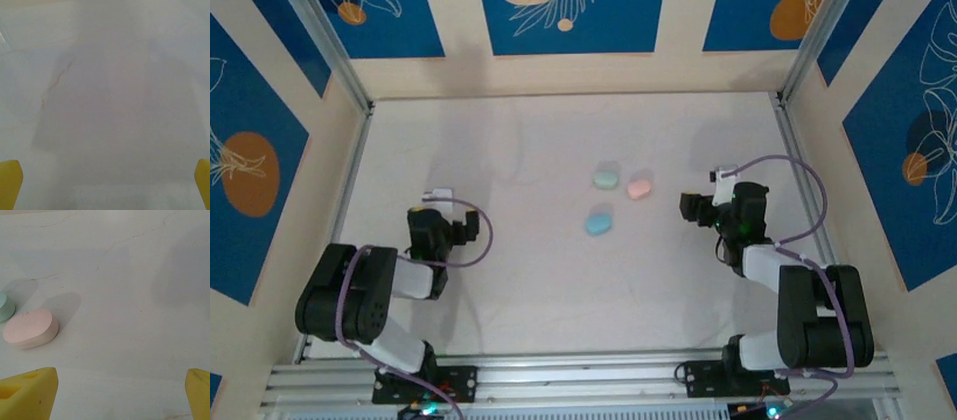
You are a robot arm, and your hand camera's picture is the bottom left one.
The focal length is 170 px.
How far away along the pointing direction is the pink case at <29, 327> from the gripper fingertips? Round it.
9 centimeters
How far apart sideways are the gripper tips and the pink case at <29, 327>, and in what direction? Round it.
left: 10 centimeters
